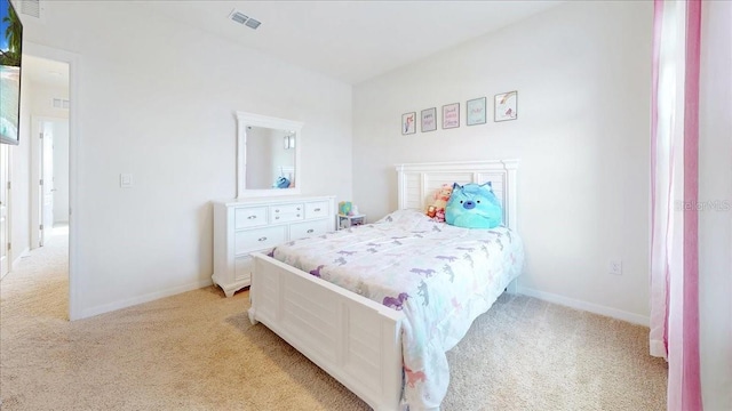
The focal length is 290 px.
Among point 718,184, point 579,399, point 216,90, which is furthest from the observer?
point 216,90

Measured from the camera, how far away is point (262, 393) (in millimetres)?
1491

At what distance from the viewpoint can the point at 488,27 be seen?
9.25 feet

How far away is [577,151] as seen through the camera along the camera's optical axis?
7.97ft

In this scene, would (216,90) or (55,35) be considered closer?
(55,35)

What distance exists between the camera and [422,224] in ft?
9.23

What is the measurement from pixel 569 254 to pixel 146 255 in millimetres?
3815

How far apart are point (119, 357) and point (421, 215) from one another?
261cm

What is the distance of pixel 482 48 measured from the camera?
9.70ft

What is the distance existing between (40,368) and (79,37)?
239 cm

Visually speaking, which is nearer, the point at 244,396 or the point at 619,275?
the point at 244,396

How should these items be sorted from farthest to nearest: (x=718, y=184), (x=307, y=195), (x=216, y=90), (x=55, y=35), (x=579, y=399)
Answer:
(x=307, y=195) → (x=216, y=90) → (x=55, y=35) → (x=579, y=399) → (x=718, y=184)

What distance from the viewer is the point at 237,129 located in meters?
3.18

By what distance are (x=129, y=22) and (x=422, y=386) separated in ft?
11.6

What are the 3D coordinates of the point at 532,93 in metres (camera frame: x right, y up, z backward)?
(1.54, 1.05, -2.64)

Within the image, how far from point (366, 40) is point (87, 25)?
2.40 metres

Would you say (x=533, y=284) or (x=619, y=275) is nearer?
(x=619, y=275)

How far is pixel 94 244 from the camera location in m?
2.36

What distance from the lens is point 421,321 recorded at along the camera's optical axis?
1.30 metres

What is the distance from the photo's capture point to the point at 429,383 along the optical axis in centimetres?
123

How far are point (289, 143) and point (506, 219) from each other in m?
2.69

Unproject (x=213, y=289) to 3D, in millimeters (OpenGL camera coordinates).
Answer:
(-1557, -857, -2906)

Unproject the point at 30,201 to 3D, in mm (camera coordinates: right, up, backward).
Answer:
(-4876, 58, -4141)
